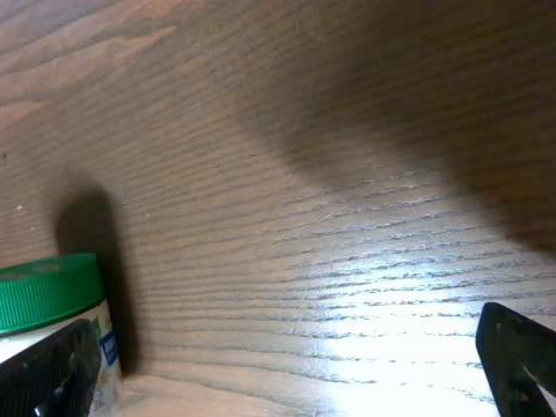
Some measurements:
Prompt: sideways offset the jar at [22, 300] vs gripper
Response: About 11.6 cm left, I think.

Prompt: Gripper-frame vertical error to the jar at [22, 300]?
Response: The gripper should go 3.8 cm down.

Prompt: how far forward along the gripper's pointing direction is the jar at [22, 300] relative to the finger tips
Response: Estimated 6.3 cm.

